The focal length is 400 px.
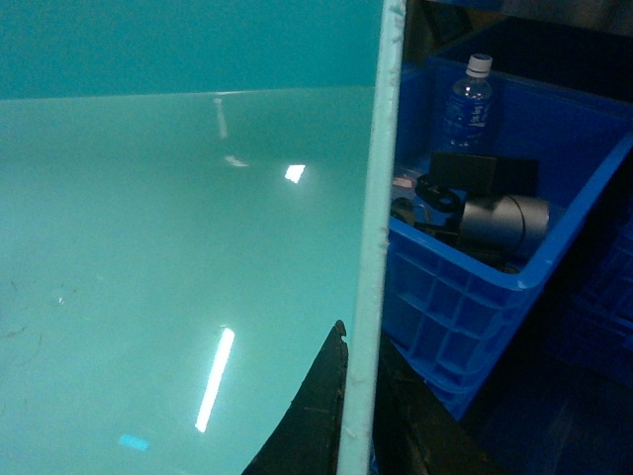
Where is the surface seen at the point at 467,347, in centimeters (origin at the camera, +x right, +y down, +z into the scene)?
(13.7, 9.7, 37.5)

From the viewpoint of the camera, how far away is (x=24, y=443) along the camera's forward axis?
15.5cm

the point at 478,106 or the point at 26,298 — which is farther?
the point at 478,106

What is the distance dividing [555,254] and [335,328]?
12.75 inches

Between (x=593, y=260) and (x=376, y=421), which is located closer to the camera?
(x=376, y=421)

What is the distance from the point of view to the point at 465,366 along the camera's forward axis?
1.270ft

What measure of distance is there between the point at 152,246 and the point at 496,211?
444 mm

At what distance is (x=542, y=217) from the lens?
0.49 m

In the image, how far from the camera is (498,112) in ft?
2.11

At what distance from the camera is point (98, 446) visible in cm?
14.9

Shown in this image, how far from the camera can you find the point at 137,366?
0.16 metres

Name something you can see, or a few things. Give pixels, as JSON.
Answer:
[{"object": "water bottle", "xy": [468, 98]}, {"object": "open crate", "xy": [495, 268]}]

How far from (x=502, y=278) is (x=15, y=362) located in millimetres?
318

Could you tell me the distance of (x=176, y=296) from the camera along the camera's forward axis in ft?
0.54

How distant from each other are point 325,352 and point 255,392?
73 millimetres

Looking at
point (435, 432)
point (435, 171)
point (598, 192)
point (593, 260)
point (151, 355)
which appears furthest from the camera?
point (593, 260)

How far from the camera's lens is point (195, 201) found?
176mm

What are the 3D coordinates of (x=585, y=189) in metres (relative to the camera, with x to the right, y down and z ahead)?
(0.286, -0.061, 0.429)
